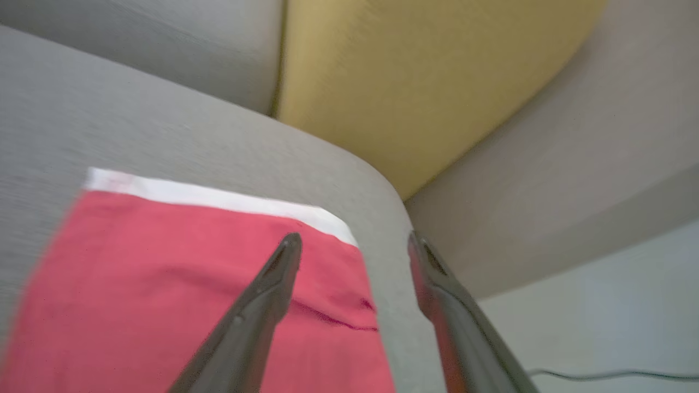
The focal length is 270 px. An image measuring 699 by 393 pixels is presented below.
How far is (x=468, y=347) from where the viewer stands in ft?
0.218

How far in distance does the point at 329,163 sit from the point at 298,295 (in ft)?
0.559

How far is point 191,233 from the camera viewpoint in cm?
17.1

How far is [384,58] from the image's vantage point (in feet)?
1.046

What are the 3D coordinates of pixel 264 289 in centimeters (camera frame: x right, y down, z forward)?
(-2.6, 2.1, 8.1)

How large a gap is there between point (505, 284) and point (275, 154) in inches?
21.20

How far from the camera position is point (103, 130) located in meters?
0.183

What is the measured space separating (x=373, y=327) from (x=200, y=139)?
212 mm

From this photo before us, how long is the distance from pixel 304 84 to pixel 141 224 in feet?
1.022

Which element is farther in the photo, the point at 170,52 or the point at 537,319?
the point at 537,319

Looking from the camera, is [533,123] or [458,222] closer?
[533,123]

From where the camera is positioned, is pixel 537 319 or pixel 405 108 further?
pixel 537 319

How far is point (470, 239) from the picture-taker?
1.570ft

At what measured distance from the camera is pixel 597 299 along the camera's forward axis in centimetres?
49.9

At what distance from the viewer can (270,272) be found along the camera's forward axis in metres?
0.087

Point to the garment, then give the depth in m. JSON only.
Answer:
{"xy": [179, 284], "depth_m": 0.151}

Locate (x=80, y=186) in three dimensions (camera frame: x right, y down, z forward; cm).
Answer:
(-16.1, -1.9, 15.4)

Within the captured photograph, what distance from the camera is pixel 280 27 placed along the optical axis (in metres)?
0.498

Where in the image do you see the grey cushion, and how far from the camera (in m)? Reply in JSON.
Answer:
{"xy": [136, 120], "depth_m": 0.203}
